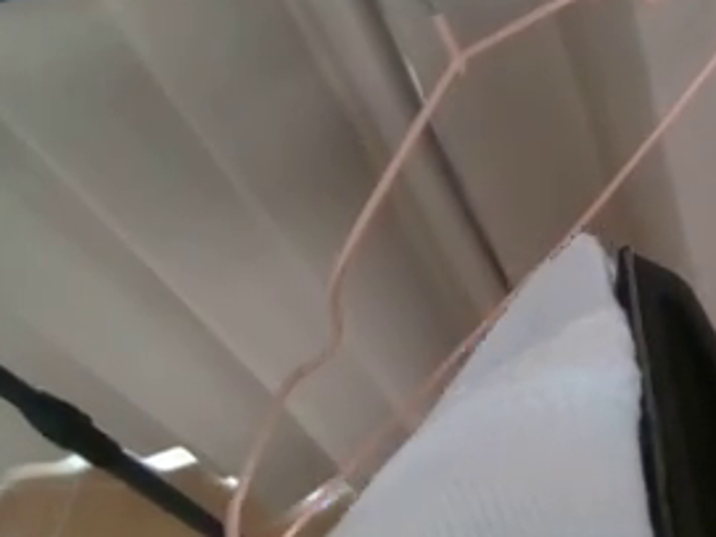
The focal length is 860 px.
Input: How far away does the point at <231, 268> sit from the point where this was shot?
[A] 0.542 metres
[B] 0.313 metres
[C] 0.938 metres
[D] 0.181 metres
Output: [C] 0.938 metres
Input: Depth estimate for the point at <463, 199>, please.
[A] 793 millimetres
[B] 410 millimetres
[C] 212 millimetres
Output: [A] 793 millimetres
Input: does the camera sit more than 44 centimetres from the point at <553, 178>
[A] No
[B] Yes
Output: [B] Yes
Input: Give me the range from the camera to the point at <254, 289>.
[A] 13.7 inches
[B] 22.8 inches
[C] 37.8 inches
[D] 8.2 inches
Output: [C] 37.8 inches
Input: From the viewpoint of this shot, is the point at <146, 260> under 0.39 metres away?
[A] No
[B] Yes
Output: [A] No
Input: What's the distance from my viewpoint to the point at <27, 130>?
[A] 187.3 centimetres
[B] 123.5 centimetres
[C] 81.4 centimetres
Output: [C] 81.4 centimetres
